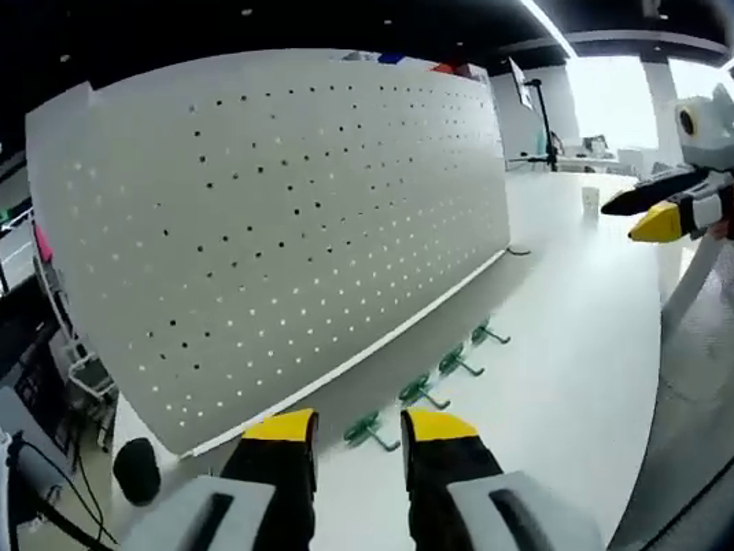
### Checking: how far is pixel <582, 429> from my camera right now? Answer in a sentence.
The camera is separated from pixel <582, 429> by 0.181 m.

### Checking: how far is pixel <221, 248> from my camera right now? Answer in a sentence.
The camera is separated from pixel <221, 248> by 0.241 m.

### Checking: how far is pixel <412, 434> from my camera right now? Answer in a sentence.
The camera is separated from pixel <412, 434> by 0.084 m.

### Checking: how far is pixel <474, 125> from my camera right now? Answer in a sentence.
The camera is separated from pixel <474, 125> by 0.453 m.

